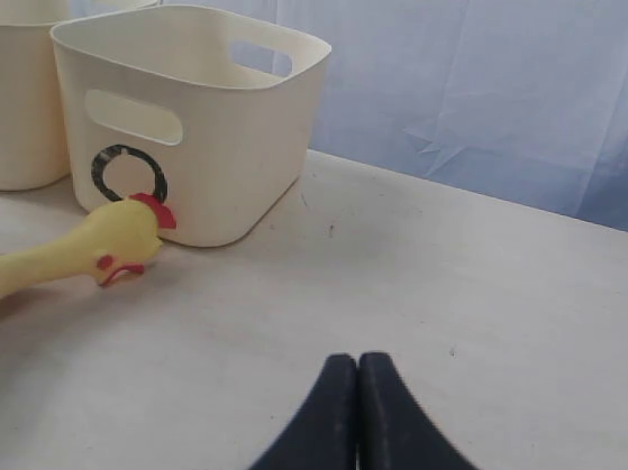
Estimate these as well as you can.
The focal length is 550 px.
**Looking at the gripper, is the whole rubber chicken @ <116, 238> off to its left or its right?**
left

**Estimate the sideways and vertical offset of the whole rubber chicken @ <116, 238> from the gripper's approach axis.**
left by 0.162 metres, down by 0.056 metres

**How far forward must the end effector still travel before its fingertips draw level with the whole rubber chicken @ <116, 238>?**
about 0.259 metres

